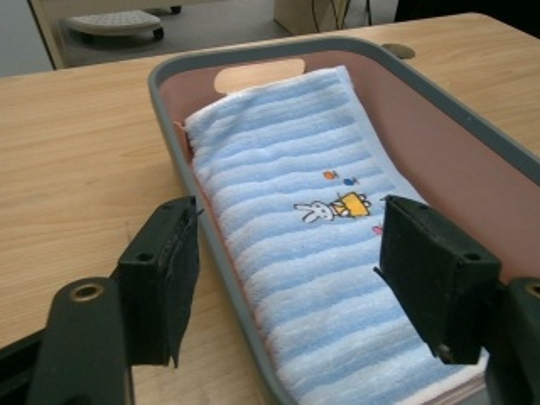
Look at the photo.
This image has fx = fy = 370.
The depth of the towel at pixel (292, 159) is 29 cm.
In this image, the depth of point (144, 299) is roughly 7 cm.
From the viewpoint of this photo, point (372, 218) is 26 cm away.
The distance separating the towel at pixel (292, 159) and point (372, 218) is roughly 8 cm.
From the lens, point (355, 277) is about 23 cm away.
